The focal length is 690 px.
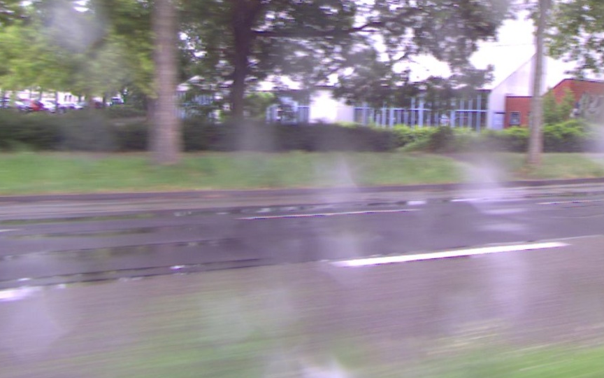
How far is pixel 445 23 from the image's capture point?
30.2 metres

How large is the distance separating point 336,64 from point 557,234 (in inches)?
936

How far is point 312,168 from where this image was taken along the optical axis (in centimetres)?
1746

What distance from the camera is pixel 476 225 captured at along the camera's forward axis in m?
9.32

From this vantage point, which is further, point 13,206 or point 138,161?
point 138,161

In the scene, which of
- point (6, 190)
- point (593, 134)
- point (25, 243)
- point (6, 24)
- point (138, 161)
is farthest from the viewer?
point (6, 24)

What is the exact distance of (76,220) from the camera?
9.86 metres

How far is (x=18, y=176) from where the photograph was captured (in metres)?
14.5

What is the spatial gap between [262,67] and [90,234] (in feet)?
84.6

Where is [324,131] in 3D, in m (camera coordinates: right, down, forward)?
(0.89, -2.08, 25.90)

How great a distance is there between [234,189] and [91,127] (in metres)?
10.2

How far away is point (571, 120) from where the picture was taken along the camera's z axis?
3272cm

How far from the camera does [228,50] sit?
27.6m

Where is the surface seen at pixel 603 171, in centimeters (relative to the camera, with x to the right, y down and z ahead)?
(889, -45, 1928)

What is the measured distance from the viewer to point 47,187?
13415 millimetres

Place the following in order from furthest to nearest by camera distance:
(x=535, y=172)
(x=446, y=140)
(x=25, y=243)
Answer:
(x=446, y=140), (x=535, y=172), (x=25, y=243)

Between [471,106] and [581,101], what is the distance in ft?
23.0

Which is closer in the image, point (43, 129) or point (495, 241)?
point (495, 241)

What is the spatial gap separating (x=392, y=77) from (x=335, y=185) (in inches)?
680

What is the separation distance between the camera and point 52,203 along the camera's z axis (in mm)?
13491

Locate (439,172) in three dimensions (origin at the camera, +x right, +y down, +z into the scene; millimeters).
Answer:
(3530, -397, 17316)

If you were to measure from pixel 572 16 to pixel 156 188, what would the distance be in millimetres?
18616
